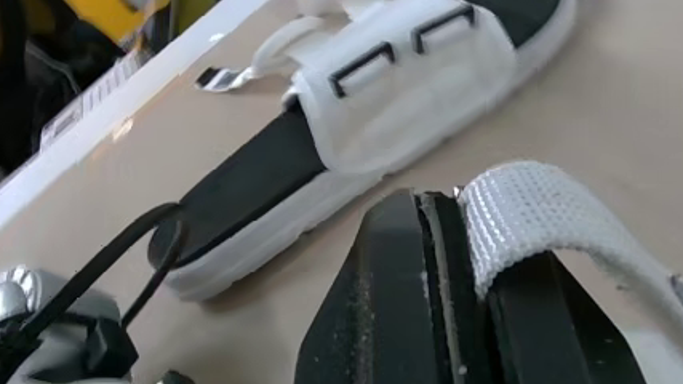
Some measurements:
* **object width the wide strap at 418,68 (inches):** 2.5
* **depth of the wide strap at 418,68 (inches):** 10.2
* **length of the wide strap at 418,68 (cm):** 9.0
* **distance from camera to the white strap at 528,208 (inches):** 2.8
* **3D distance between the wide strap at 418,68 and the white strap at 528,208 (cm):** 19.0
